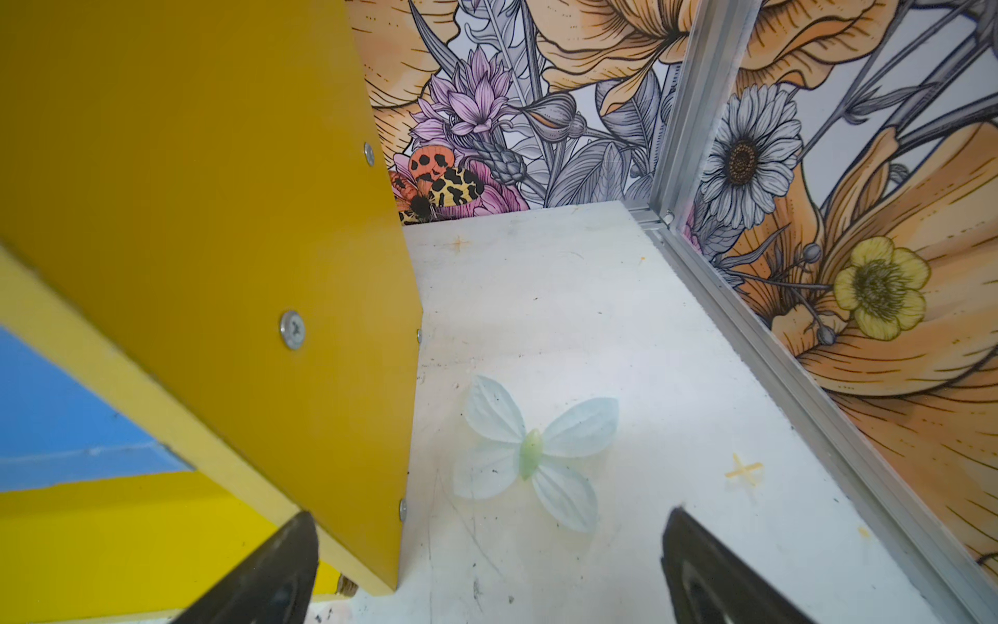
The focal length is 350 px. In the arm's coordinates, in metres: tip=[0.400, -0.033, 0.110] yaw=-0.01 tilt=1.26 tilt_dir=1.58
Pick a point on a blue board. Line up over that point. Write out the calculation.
Blue board: pixel (91, 434)
Going straight down, the gripper lands at: (502, 607)
Offset right in the picture ~ -0.084 m
Offset up in the picture ~ 0.008 m
Picture right, in the arm's axes = (cos(yaw), sin(yaw)) = (cos(-0.01), sin(-0.01)) = (1.000, -0.010)
Picture up, in the arm's axes = (-sin(yaw), cos(yaw)) = (0.010, 1.000)
Move = offset right * picture right + offset up * picture up = -0.084 * (1.000, -0.010) + 0.008 * (0.010, 1.000) = (-0.084, 0.009) m
New position = tip + move = (0.400, -0.033) + (-0.084, 0.009) = (0.316, -0.024) m
Distance to move = sqrt((-0.084)**2 + 0.009**2) = 0.084 m
Already lined up (within 0.02 m)? 0.084 >= 0.02, so no
